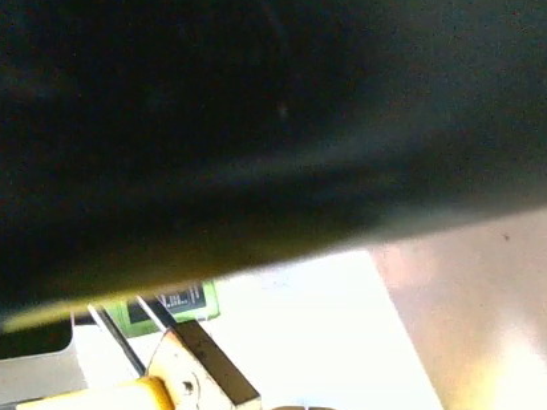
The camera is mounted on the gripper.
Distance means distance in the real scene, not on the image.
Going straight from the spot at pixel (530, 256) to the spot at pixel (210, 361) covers 7cm.
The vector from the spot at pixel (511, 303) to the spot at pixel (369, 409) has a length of 7cm.
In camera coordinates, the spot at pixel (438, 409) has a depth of 9cm.
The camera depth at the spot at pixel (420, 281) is 9cm.
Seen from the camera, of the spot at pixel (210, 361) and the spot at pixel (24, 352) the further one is the spot at pixel (24, 352).
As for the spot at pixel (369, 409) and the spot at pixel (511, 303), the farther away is the spot at pixel (369, 409).
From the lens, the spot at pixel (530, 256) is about 6cm away.
